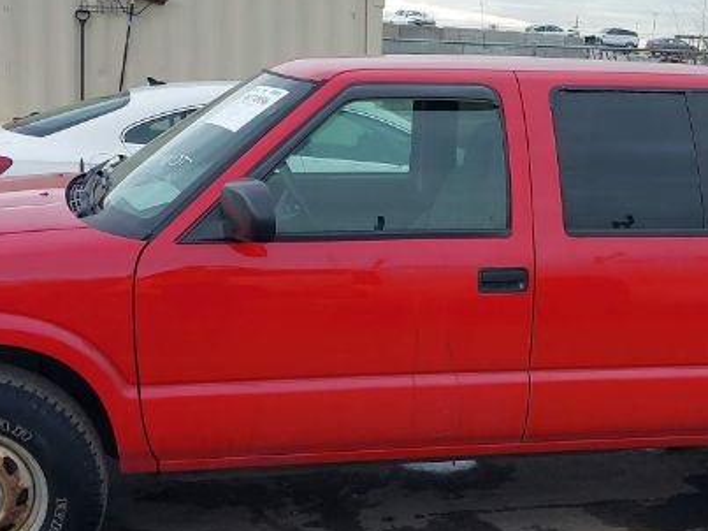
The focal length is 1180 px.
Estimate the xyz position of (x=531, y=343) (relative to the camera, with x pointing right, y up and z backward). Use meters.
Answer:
(0.62, -0.28, -4.11)

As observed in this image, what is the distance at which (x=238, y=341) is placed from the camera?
3981mm

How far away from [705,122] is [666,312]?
744mm

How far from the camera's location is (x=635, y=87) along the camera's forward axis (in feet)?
14.1

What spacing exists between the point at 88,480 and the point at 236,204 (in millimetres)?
1044

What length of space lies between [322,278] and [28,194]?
1363mm

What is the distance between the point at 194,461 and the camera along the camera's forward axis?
413 centimetres

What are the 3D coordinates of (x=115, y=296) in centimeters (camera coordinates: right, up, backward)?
(-77, -10, -391)

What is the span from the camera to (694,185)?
166 inches

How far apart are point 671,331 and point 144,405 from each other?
1.85 meters

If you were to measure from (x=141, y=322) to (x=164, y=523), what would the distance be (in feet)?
3.88

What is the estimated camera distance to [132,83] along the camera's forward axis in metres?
12.5

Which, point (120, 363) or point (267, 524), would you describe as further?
point (267, 524)

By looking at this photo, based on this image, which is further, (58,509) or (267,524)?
(267,524)

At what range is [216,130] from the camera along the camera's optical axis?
4.35m

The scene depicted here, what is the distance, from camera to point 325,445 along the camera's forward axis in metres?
4.13

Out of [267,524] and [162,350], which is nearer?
[162,350]

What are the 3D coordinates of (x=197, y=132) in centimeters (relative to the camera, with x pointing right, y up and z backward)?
(-58, 50, -452)

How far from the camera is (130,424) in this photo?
4019 millimetres

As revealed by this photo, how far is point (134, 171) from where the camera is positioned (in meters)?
4.57

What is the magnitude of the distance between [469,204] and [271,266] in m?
0.73
